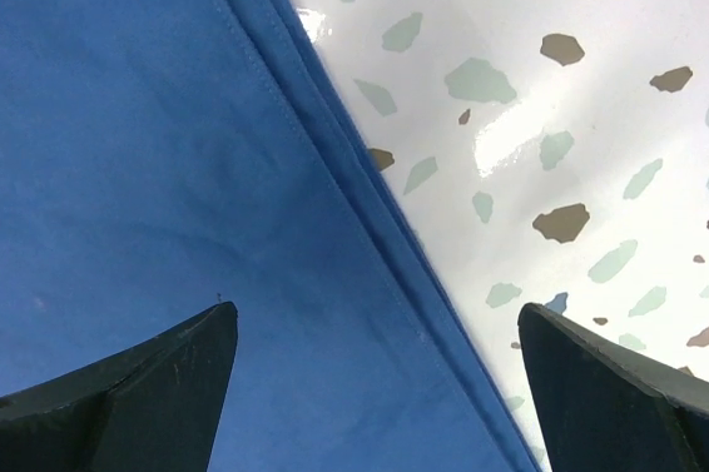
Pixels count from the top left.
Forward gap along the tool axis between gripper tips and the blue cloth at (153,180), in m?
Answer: approximately 0.040 m
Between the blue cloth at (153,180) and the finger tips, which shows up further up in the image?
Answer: the blue cloth at (153,180)
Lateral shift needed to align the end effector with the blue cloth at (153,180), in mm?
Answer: left 74 mm
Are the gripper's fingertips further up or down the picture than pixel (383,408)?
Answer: up
